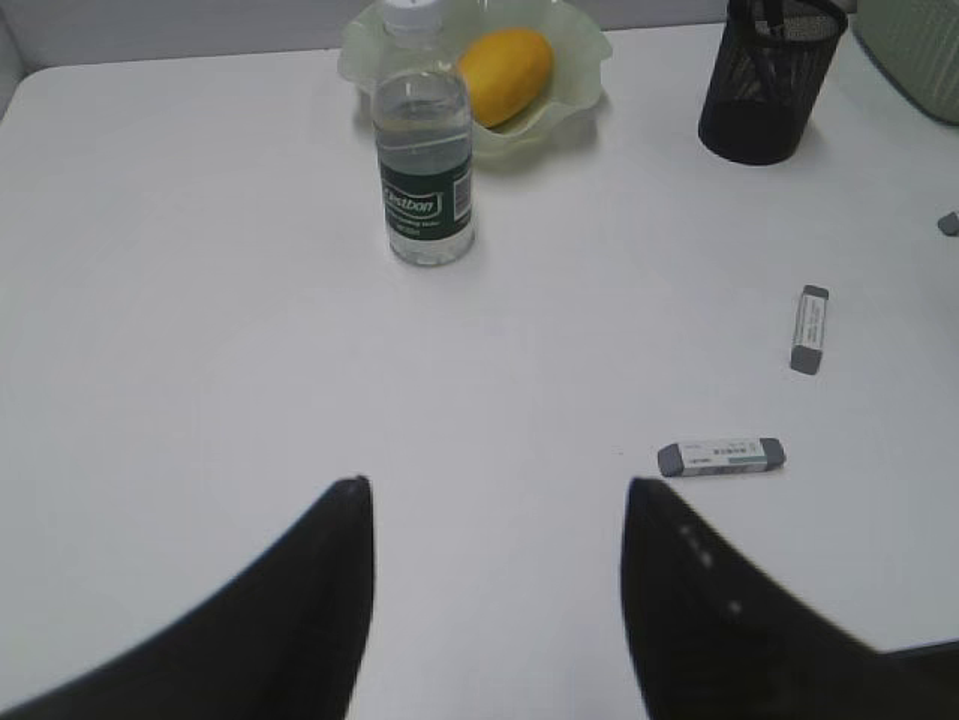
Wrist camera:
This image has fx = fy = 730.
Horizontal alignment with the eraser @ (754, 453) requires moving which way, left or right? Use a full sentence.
Compared with the jaws, the eraser @ (754, 453) is off to the right.

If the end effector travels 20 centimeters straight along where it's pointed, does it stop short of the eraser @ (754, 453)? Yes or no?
yes

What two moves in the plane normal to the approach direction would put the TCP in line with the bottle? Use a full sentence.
The end effector points straight at the bottle after shifting 4 centimeters left and 5 centimeters up.

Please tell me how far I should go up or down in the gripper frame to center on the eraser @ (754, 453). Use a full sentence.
The up/down offset of the eraser @ (754, 453) from the tool axis, in the gripper frame, is 13 centimeters down.

